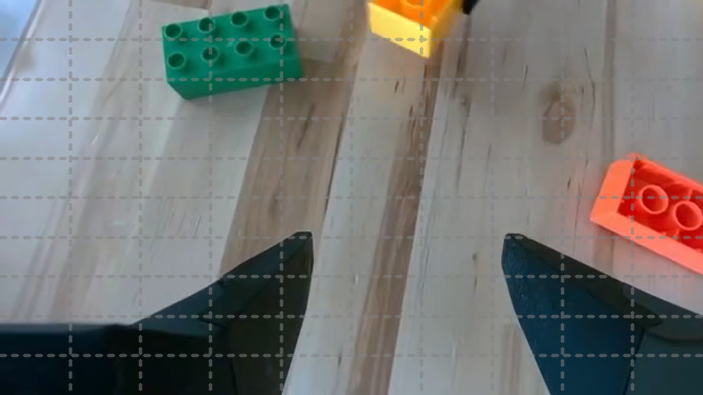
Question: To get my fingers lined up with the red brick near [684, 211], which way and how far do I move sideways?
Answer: Best guess: 12.7 centimeters to the right.

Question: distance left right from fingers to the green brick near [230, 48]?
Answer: Probably 8.3 centimeters to the left.

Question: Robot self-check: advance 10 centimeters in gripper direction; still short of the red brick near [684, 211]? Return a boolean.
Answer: False

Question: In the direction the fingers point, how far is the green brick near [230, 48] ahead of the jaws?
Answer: I'd say 9.8 centimeters.

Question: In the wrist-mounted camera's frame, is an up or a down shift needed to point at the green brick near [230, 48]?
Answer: Up.

